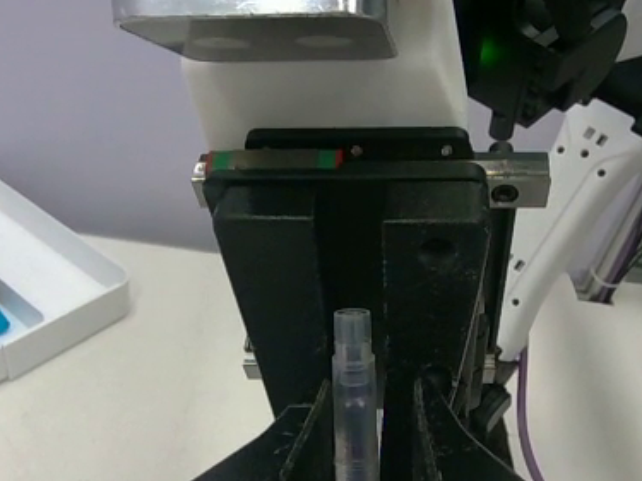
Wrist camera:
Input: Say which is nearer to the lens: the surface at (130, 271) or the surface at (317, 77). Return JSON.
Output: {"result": "surface at (317, 77)"}
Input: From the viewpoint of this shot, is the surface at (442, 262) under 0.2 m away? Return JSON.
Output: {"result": true}
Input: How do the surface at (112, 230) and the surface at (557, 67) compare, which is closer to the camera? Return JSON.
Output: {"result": "surface at (557, 67)"}
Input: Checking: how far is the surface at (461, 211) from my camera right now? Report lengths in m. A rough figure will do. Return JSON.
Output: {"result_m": 0.13}
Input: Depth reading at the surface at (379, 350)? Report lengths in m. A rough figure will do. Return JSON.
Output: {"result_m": 0.15}
